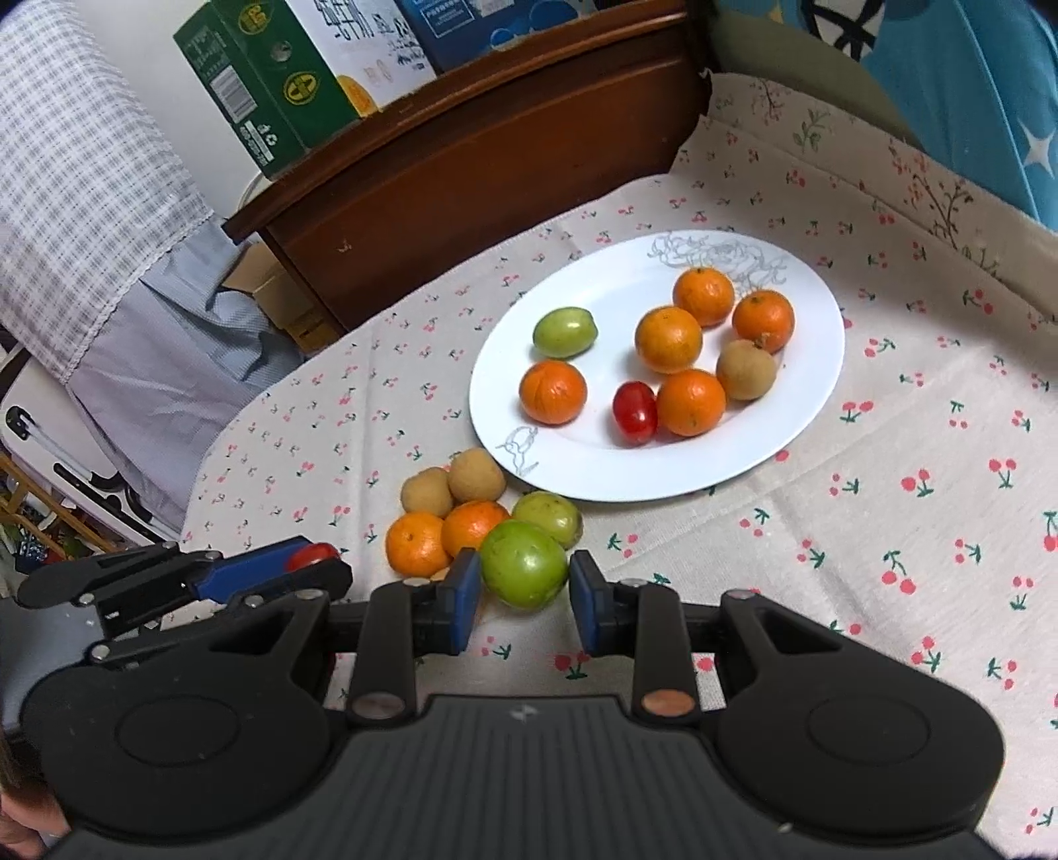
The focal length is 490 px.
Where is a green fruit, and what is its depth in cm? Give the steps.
Position in the image: (523, 562)
Opposite edges: (487, 534), (555, 594)
Apparent size = sqrt((555 - 487)^2 + (594 - 534)^2) = 91 px
Real size ≈ 2.9 cm
Distance from the camera = focal length * real size / apparent size = 490 * 2.9 / 91 = 15.6 cm
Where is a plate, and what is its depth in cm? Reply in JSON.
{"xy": [582, 458], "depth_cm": 22.0}
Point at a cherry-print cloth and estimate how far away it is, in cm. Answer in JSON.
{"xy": [905, 524], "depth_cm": 14.1}
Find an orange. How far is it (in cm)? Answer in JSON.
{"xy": [666, 335], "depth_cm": 21.7}
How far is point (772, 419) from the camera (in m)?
0.186
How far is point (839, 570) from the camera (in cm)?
14.5
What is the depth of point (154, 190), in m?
0.482
